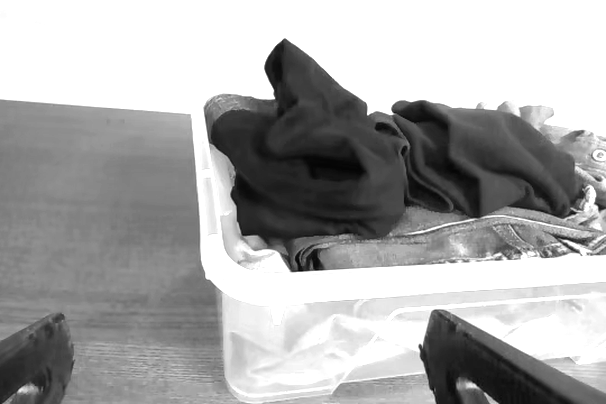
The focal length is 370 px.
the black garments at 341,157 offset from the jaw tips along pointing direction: 5.5 inches
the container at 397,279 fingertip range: 3.5 inches
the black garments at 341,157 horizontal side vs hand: right
